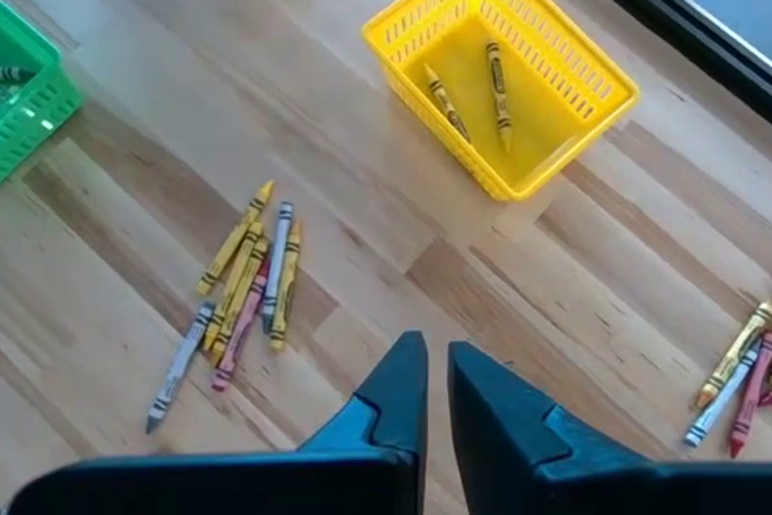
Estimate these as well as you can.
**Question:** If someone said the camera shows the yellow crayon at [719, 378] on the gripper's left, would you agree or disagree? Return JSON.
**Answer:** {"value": "disagree"}

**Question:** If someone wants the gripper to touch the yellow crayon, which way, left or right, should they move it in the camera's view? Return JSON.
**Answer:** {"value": "right"}

